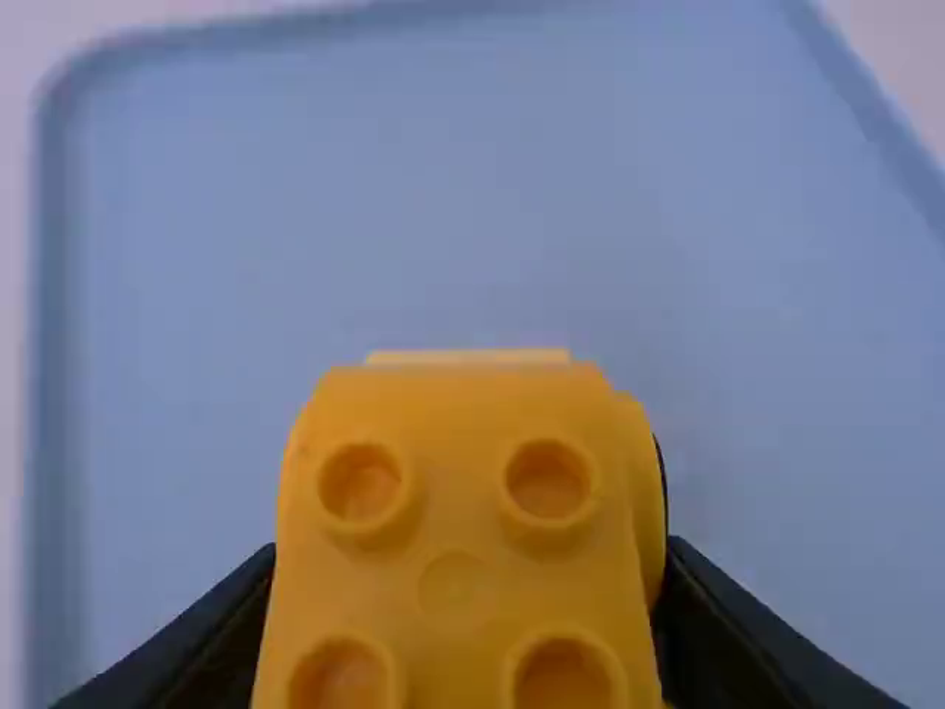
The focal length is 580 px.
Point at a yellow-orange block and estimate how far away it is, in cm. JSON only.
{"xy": [459, 517], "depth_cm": 6.5}
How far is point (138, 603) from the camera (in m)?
0.134
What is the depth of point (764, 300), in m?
0.172
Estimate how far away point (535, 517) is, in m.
0.063
